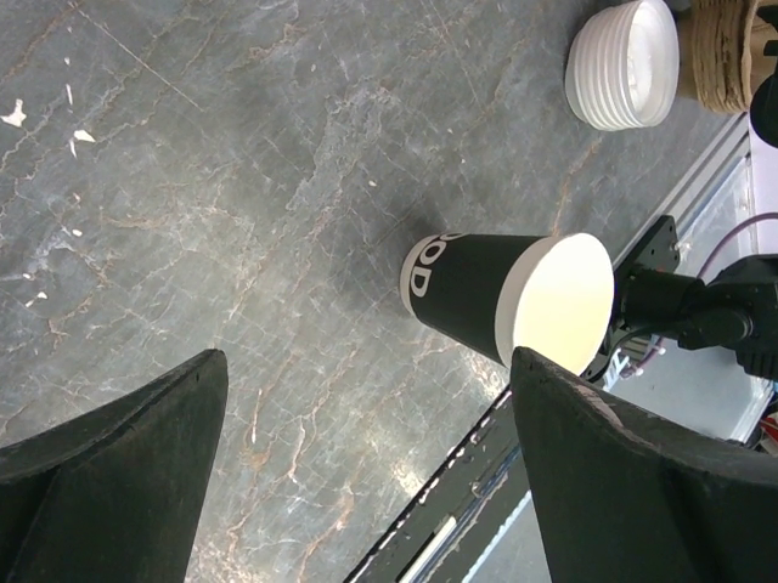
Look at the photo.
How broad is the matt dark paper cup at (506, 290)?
About 7.3cm, judging by the image.

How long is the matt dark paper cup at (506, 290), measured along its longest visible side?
Roughly 12.5cm at its longest.

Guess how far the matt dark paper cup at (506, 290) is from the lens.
Depth: 26.9cm.

